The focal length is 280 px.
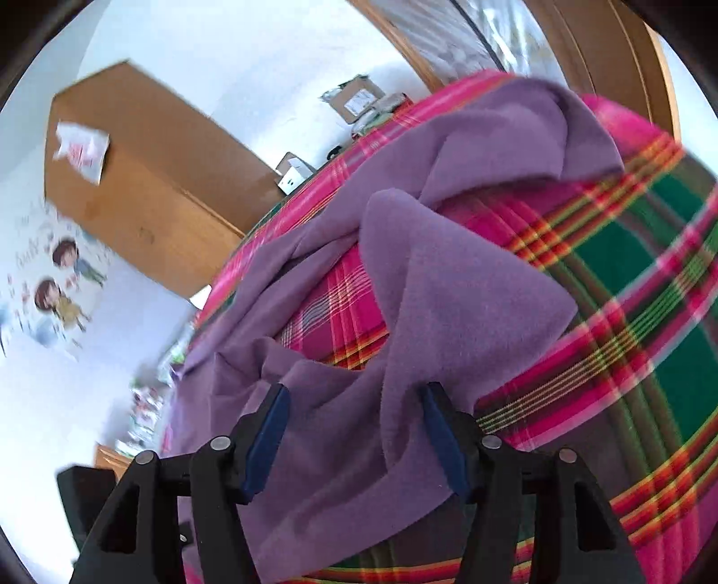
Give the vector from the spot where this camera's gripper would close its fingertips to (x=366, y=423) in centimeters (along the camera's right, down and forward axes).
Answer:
(0.4, 1.8, 0.3)

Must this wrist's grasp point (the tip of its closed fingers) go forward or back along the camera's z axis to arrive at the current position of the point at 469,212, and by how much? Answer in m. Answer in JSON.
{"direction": "forward", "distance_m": 0.039}

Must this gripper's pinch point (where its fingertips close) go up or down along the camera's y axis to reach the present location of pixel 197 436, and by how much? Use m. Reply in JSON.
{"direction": "down", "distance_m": 0.101}

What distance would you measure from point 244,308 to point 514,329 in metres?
0.27

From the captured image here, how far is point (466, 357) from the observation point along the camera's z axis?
0.348ft

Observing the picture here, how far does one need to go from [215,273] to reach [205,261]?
9.1cm

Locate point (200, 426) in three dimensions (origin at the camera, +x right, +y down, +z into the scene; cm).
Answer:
(-17.8, 12.7, 26.1)

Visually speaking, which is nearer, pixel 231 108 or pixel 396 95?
pixel 396 95

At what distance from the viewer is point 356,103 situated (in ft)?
3.06

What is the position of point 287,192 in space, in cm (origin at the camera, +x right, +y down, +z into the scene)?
(-37.0, -66.1, 135.1)

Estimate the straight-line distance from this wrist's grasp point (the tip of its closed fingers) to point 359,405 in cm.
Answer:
1.1

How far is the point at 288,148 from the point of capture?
126.5cm

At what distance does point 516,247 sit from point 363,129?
1.10 meters

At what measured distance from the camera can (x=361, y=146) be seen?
0.40 m

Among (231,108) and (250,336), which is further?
(231,108)

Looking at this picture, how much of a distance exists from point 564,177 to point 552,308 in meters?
0.11

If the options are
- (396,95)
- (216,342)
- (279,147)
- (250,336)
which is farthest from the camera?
(279,147)

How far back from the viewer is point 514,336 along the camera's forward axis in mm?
99

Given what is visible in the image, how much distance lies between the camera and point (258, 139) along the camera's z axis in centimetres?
121.0

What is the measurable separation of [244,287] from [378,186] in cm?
18.3

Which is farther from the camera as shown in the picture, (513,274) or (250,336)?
(250,336)

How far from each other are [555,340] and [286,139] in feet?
5.02

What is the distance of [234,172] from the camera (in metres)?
1.14

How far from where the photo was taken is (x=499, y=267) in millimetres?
100

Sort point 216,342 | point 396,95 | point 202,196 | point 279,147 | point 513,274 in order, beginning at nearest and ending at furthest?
1. point 513,274
2. point 216,342
3. point 396,95
4. point 202,196
5. point 279,147

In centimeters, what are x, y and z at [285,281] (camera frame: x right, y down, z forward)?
(-6.9, -3.3, 26.2)

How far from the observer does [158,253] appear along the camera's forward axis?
1.18m
